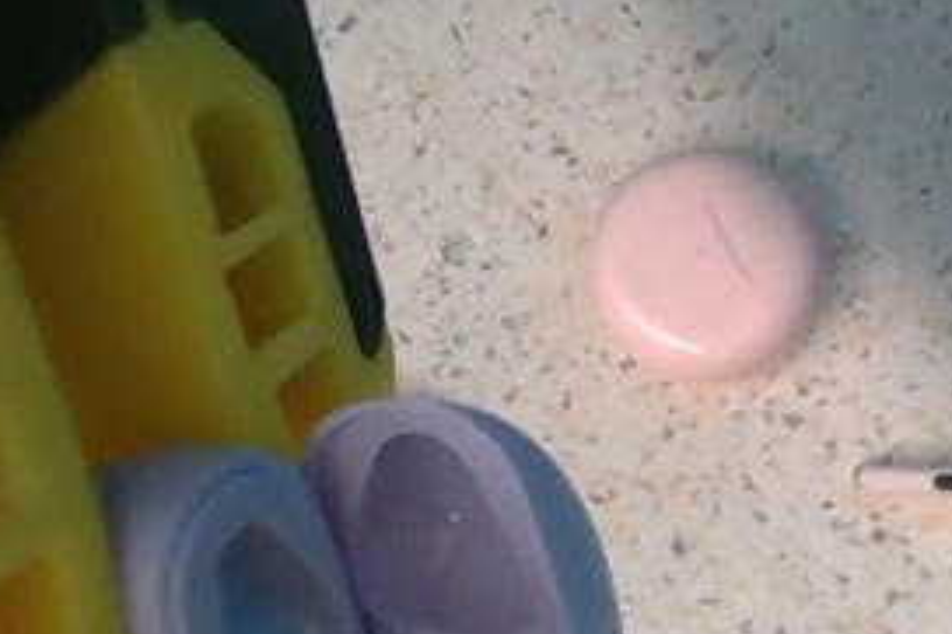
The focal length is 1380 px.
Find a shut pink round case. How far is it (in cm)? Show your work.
Position in the image: (705, 264)
Endpoints: (624, 183), (790, 349)
Size in pixels = √((790 - 624)² + (349 - 183)²) = 235 px
True size ≈ 4.9 cm
Depth = focal length × true size / size in pixels = 1380 × 4.9 / 235 = 28.8 cm
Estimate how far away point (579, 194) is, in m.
0.308
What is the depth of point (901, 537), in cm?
27.8
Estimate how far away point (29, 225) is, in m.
0.108
